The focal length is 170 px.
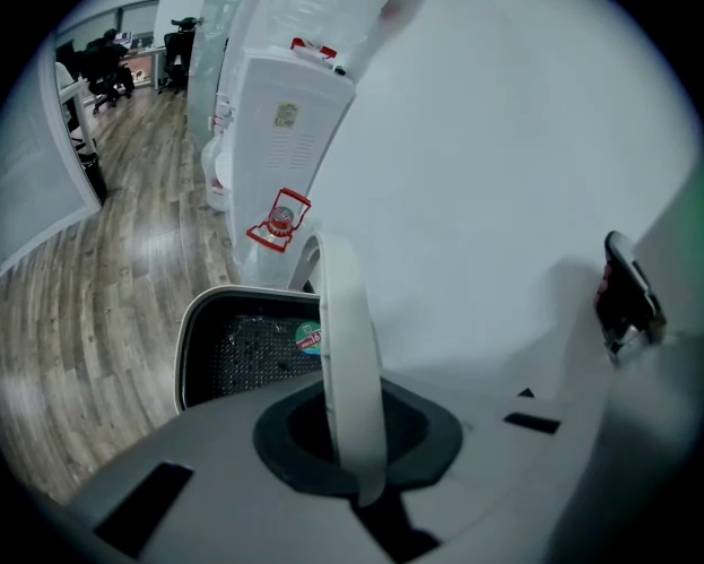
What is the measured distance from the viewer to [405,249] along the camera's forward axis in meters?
0.40

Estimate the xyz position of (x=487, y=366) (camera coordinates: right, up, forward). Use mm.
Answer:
(313, -194, 309)

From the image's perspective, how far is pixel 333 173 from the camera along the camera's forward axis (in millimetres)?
490

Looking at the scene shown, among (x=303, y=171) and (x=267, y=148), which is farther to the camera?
(x=303, y=171)

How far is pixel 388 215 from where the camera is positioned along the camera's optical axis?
40.4 cm

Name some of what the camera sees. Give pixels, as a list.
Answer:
- small sticker [310, 337]

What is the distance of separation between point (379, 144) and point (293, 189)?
354 mm

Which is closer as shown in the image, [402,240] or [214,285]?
[402,240]

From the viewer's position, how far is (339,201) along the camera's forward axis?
512 millimetres

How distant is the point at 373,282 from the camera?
51.3 cm

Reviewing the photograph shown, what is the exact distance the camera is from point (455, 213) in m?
0.29

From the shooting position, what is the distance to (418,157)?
0.979 ft

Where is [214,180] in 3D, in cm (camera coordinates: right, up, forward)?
(-69.9, 52.2, 65.3)

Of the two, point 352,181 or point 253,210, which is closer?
point 352,181

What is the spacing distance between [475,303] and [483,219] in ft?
0.55

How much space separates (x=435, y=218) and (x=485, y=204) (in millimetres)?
101

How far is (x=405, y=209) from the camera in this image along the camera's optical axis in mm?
365

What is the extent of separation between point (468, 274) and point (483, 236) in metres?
0.08
